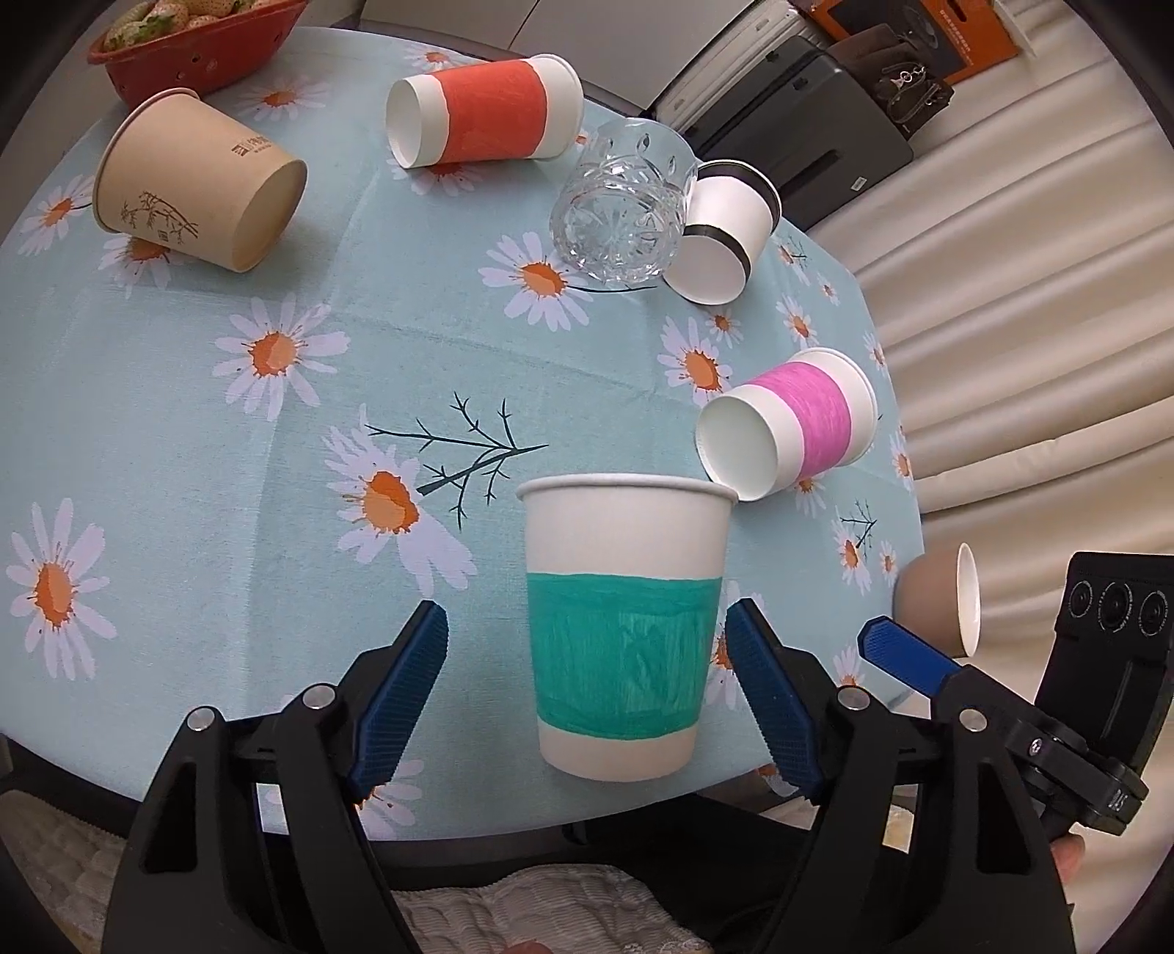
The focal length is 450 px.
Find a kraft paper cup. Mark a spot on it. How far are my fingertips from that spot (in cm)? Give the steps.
Where the fingertips would meet: at (588, 609), depth ≈ 13.1 cm
Kraft paper cup: at (625, 555), depth ≈ 11.6 cm
Forward = object depth - fingertip depth = 11.6 - 13.1 = -1.5 cm
Right of the fingertips ≈ 1.0 cm
Down from the fingertips ≈ -1.8 cm
Straight-line distance = √(forward² + right² + down²) = √((-1.5)² + 1.0² + (-1.8)²) = 2.5 cm
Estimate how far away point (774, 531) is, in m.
0.26
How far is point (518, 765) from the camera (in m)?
0.15
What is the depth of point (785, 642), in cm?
23.9
